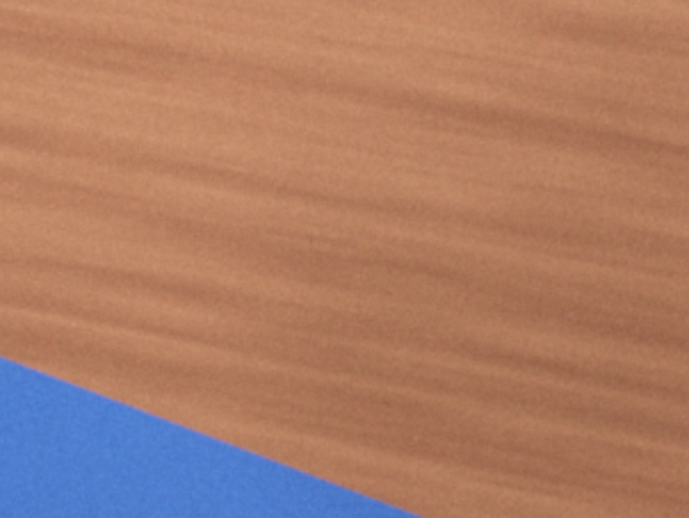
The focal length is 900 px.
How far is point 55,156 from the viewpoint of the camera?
214mm

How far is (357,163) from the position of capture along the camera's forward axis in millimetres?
208

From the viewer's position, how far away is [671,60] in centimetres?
20.5

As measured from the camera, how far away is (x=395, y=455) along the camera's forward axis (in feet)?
0.658

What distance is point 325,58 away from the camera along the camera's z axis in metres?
0.211

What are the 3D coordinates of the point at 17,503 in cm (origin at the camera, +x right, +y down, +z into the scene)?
(-7.3, 5.5, 20.6)

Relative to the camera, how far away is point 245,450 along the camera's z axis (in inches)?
7.98

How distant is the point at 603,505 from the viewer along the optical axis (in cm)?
19.6

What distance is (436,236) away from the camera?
0.205 metres

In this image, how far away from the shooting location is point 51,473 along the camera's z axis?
0.675ft

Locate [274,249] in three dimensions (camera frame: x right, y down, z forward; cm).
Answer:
(-1.6, -0.2, 20.7)
